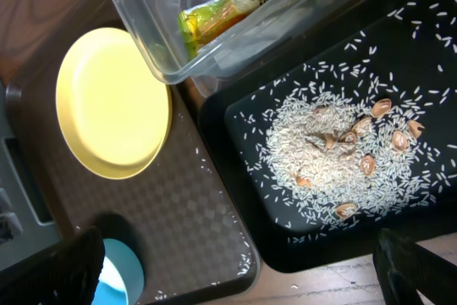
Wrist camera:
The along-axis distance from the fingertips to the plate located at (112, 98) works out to 28.0 centimetres.
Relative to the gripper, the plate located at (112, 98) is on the left.
